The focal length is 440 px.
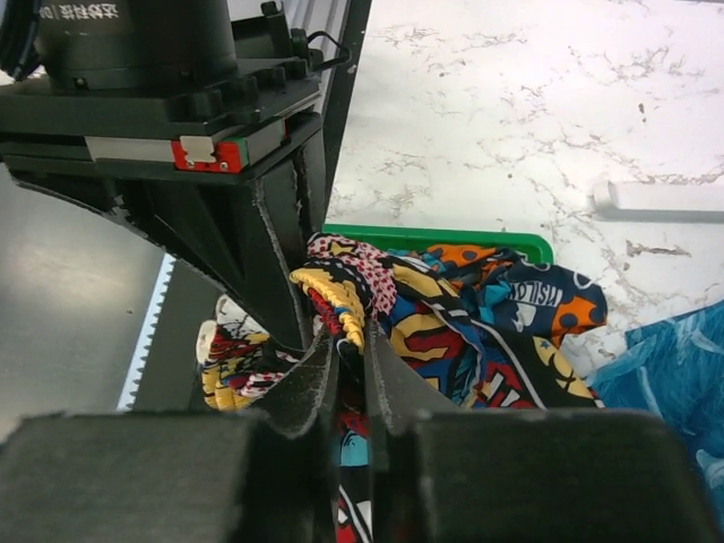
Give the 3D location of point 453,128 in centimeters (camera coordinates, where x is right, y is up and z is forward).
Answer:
(10.4, 16.1, 49.5)

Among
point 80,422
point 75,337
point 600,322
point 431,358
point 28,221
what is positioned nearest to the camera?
point 80,422

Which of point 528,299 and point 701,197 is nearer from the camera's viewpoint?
point 528,299

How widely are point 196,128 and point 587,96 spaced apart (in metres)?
0.521

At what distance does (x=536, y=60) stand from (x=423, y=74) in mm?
136

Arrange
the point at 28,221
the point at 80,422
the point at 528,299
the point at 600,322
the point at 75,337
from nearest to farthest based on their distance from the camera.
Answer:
the point at 80,422
the point at 600,322
the point at 528,299
the point at 75,337
the point at 28,221

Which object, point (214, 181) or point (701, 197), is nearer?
point (214, 181)

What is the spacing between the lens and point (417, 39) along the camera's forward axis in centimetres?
54.0

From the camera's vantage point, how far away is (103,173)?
129 millimetres

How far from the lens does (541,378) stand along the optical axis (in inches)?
8.99

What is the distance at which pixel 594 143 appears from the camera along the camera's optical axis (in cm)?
48.1

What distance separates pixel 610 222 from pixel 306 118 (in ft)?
1.326

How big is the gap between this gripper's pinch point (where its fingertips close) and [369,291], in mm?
17

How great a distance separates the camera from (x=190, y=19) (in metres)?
0.121

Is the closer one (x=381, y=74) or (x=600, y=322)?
(x=600, y=322)

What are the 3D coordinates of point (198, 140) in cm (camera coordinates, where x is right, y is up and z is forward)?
(-4.1, 3.3, 11.2)

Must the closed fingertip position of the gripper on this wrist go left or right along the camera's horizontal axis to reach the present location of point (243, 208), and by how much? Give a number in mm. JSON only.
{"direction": "left", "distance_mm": 35}

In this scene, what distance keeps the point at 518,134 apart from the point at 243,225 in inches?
16.77

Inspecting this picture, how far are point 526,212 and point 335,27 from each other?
1.088 ft

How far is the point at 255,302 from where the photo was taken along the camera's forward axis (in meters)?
0.169

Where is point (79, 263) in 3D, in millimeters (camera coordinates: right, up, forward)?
(-293, 10, 458)

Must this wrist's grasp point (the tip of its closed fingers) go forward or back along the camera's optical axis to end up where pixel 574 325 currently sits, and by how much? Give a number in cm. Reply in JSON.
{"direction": "forward", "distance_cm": 16.9}

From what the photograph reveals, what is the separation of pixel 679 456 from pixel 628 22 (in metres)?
0.668

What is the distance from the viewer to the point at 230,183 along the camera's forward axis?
120mm

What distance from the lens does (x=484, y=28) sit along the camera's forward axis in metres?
0.541

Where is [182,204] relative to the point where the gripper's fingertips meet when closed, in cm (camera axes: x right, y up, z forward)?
(-5.9, 4.4, 0.1)

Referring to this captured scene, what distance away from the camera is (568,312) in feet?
1.060
